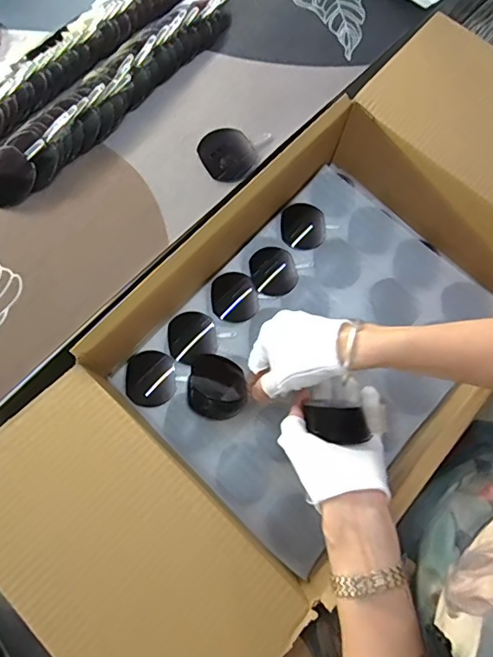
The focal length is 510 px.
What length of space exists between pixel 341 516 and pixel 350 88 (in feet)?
1.464

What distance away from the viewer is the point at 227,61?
568 mm

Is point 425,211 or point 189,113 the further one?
point 425,211

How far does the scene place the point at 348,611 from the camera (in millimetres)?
389

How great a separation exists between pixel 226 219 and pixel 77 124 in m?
0.204

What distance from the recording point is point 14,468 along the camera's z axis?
440mm

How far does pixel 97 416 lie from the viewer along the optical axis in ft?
1.519

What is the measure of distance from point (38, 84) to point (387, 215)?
0.442 meters

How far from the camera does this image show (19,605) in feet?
1.328

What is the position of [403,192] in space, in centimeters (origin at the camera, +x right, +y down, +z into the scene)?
(19.4, -16.8, 63.0)

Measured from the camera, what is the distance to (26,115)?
0.539 metres

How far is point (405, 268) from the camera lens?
64.3 cm

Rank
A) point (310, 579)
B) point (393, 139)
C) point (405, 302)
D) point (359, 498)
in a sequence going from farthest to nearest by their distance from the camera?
point (405, 302), point (393, 139), point (310, 579), point (359, 498)

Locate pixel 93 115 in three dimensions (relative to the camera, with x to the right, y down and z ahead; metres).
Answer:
(-0.162, -0.225, 0.526)

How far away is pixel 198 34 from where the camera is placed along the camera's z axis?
0.566 m

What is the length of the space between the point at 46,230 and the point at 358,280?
1.204ft

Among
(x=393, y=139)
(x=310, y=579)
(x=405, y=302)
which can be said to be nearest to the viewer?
(x=310, y=579)

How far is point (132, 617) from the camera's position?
42.4 centimetres

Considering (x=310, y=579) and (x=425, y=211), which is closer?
(x=310, y=579)

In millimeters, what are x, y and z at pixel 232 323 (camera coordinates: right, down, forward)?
(-17, -6, 620)

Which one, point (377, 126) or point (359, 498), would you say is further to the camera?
point (377, 126)

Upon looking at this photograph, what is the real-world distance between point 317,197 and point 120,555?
469 millimetres

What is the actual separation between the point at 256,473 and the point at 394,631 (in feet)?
0.729
